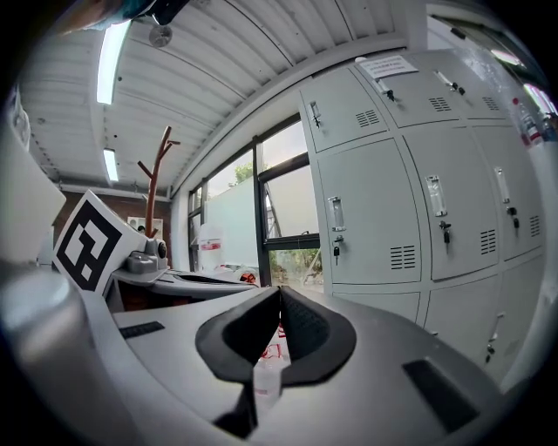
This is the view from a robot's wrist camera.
(1) Which object has the greater depth, pixel (247, 193) or pixel (360, 253)?
Solution: pixel (247, 193)
(2) What's the distance to pixel (287, 210) from the camera position (feet)?
Solution: 4.9
(3) please estimate depth for pixel (217, 215)
Answer in feet.
Solution: 7.5
(4) Please determine how far apart pixel (247, 193) and pixel (242, 187) are. Answer in feet.
Solution: 0.5
